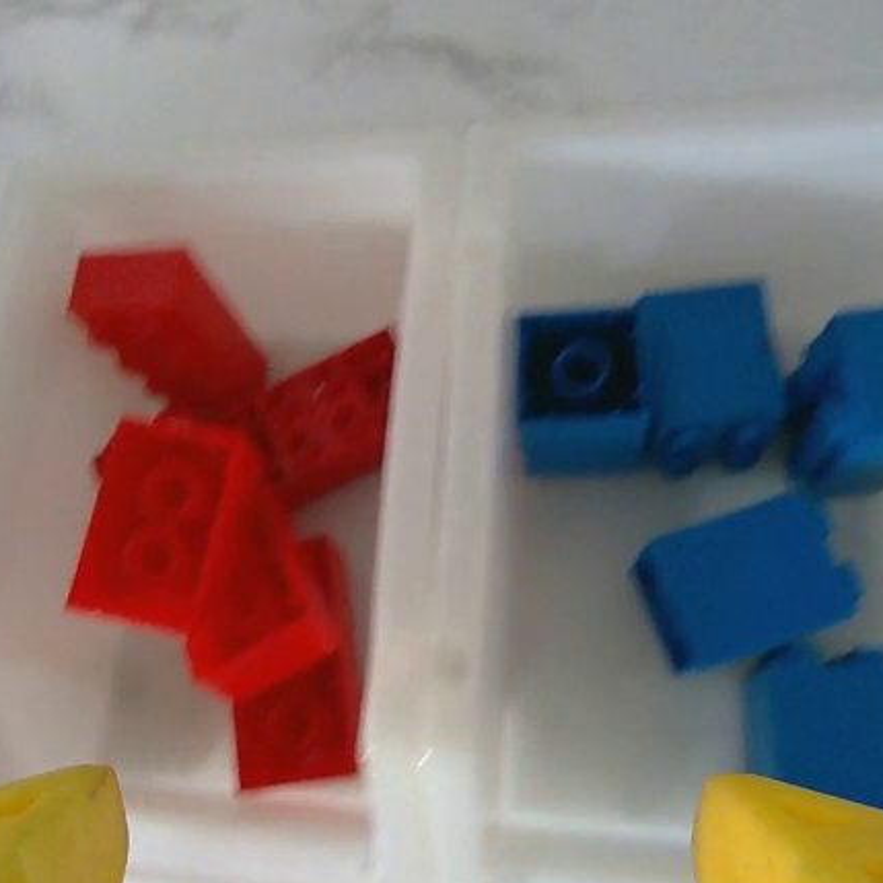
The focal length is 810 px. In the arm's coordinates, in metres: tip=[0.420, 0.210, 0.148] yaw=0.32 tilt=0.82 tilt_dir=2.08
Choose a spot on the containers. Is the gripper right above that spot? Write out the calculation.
Containers: pixel (447, 412)
Spot straight below the gripper: (477, 813)
Gap right in the picture ≈ -0.003 m
Gap up in the picture ≈ 0.077 m
Picture right, in the arm's axes = (cos(yaw), sin(yaw)) = (cos(0.32), sin(0.32)) = (0.949, 0.315)
Picture up, in the arm's axes = (-sin(yaw), cos(yaw)) = (-0.315, 0.949)
Move = gap right × picture right + gap up × picture up = -0.003 × (0.949, 0.315) + 0.077 × (-0.315, 0.949) = (-0.027, 0.072) m
Goal = tip + move = (0.420, 0.210) + (-0.027, 0.072) = (0.393, 0.282) m
Length of the move = √((-0.027)² + 0.072²) = 0.077 m
Lined up (within 0.02 m)? 0.077 ≥ 0.02, so no
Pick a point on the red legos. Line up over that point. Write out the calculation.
Red legos: pixel (221, 536)
Spot straight below the gripper: (477, 813)
Gap right in the picture ≈ -0.056 m
Gap up in the picture ≈ 0.059 m
Picture right, in the arm's axes = (cos(yaw), sin(yaw)) = (cos(0.32), sin(0.32)) = (0.949, 0.315)
Picture up, in the arm's axes = (-sin(yaw), cos(yaw)) = (-0.315, 0.949)
Move = gap right × picture right + gap up × picture up = -0.056 × (0.949, 0.315) + 0.059 × (-0.315, 0.949) = (-0.072, 0.038) m
Goal = tip + move = (0.420, 0.210) + (-0.072, 0.038) = (0.348, 0.248) m
Length of the move = √((-0.072)² + 0.038²) = 0.081 m
Lined up before moving (within 0.02 m)? 0.081 ≥ 0.02, so no
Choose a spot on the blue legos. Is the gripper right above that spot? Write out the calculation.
Blue legos: pixel (756, 515)
Spot straight below the gripper: (477, 813)
Gap right in the picture ≈ 0.064 m
Gap up in the picture ≈ 0.066 m
Picture right, in the arm's axes = (cos(yaw), sin(yaw)) = (cos(0.32), sin(0.32)) = (0.949, 0.315)
Picture up, in the arm's axes = (-sin(yaw), cos(yaw)) = (-0.315, 0.949)
Move = gap right × picture right + gap up × picture up = 0.064 × (0.949, 0.315) + 0.066 × (-0.315, 0.949) = (0.040, 0.083) m
Goal = tip + move = (0.420, 0.210) + (0.040, 0.083) = (0.460, 0.293) m
Length of the move = √(0.040² + 0.083²) = 0.092 m
Lined up (within 0.02 m)? 0.092 ≥ 0.02, so no
